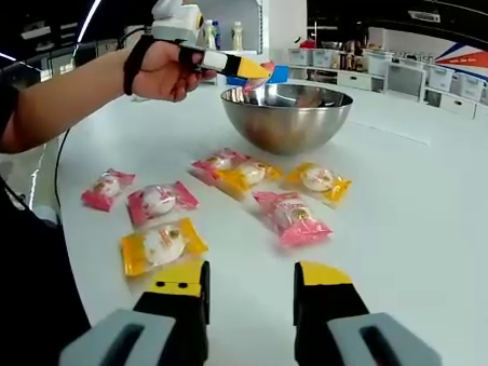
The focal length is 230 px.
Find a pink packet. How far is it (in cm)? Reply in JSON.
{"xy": [112, 184], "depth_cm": 24.3}
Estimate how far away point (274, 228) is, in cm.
20.5
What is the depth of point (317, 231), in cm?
18.5
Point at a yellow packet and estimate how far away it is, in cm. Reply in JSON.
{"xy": [158, 246], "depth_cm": 15.9}
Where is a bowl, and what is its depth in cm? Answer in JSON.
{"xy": [285, 119], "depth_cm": 26.1}
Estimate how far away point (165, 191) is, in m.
0.23
